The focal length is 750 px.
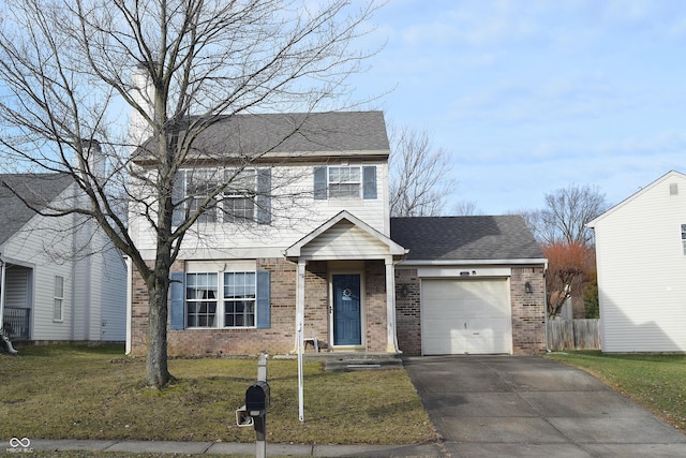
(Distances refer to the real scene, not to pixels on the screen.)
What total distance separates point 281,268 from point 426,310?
13.9ft

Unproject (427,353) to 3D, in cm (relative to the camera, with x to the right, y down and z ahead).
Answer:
(233, 344, 2080)

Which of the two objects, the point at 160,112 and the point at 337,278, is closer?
the point at 160,112

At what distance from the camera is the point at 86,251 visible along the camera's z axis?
87.8 feet

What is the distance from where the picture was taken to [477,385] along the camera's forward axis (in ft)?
49.2

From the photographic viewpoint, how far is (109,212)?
1273 centimetres

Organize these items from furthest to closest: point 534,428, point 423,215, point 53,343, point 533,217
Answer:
1. point 533,217
2. point 423,215
3. point 53,343
4. point 534,428

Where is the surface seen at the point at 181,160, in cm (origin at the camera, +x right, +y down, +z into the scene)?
(-281, -119, 1308)

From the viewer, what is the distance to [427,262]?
2062 centimetres

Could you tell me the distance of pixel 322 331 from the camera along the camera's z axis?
19.9 metres

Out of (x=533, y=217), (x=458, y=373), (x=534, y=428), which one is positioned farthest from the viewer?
(x=533, y=217)

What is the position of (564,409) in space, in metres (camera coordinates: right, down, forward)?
(3.88, 3.16, 13.19)

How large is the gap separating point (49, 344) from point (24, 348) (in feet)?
7.17

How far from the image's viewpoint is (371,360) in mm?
17406

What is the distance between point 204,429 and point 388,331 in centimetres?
786

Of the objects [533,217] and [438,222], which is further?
[533,217]

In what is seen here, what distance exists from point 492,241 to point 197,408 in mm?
11807

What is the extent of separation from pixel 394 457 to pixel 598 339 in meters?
24.0

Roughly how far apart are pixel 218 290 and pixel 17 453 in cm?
1060

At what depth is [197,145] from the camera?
61.3 feet

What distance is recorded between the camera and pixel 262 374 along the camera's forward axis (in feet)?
30.7

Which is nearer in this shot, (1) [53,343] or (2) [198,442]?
(2) [198,442]

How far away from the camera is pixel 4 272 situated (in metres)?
22.5
